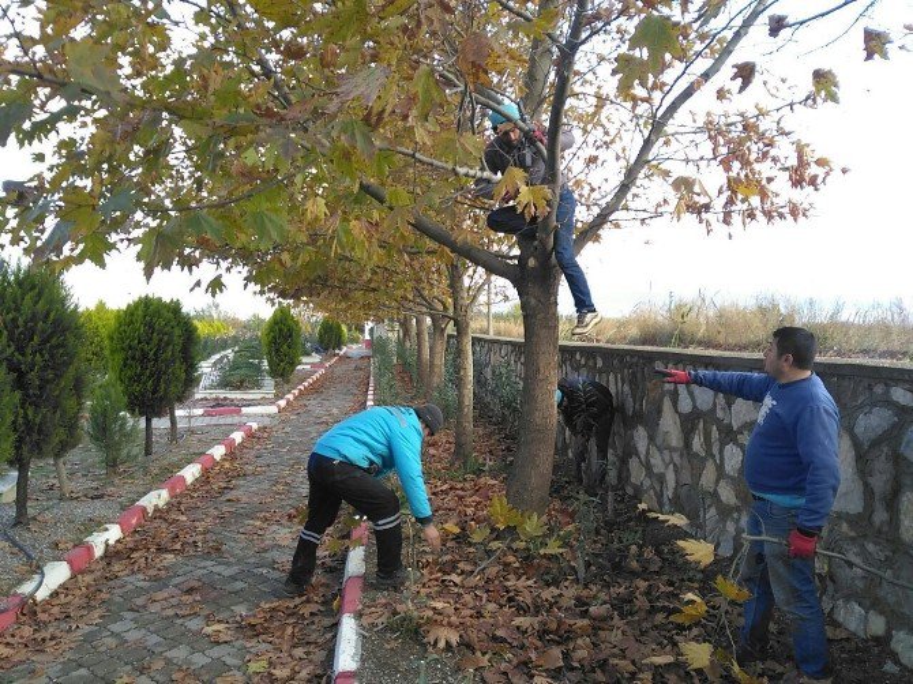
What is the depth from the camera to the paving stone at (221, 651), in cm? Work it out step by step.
Edges: (206, 650), (235, 658)
Actual size across the view ≈ 17.7 cm
Size in the image = √((235 - 206)² + (658 - 650)²) = 30 px
Focal length ≈ 670 px
Distance = focal length × actual size / size in the image = 670 × 17.7 / 30 = 395.3 cm
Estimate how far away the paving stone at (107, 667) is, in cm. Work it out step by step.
Edges: (88, 661), (125, 661)
Actual size across the view ≈ 20.3 cm
Size in the image = 125 - 88 = 37 px
Distance = focal length × actual size / size in the image = 670 × 20.3 / 37 = 367.6 cm
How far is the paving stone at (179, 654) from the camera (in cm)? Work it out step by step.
Edges: (170, 659), (190, 647)
Actual size across the view ≈ 13.8 cm
Size in the image = √((190 - 170)² + (659 - 647)²) = 23 px
Distance = focal length × actual size / size in the image = 670 × 13.8 / 23 = 402.0 cm
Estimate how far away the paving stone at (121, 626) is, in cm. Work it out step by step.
Edges: (108, 629), (135, 626)
Actual size across the view ≈ 17.4 cm
Size in the image = √((135 - 108)² + (629 - 626)²) = 27 px
Distance = focal length × actual size / size in the image = 670 × 17.4 / 27 = 431.8 cm
